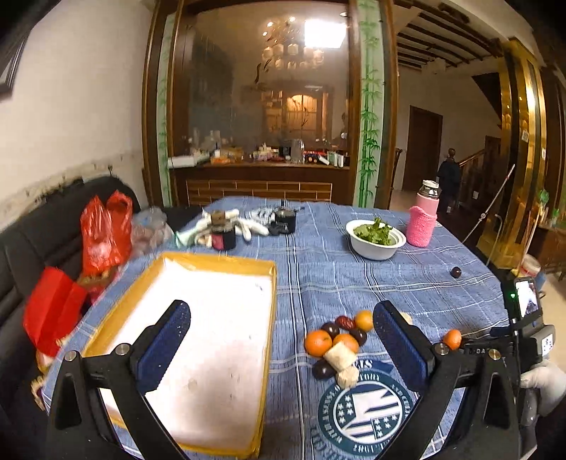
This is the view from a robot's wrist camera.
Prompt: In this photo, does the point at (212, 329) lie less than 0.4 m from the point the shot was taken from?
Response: Yes

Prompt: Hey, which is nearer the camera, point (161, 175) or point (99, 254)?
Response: Point (99, 254)

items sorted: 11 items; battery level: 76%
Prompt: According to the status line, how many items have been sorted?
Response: 11 items

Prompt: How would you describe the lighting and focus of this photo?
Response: The scene is brightly lit and mostly in clear focus.

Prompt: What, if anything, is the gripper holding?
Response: The gripper is not holding anything; its dark fingers are open and empty.

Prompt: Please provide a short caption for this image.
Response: Gripper above a cluttered table indoors

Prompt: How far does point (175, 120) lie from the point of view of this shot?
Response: 1.25 m

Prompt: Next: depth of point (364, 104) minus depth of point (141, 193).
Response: -0.40 m

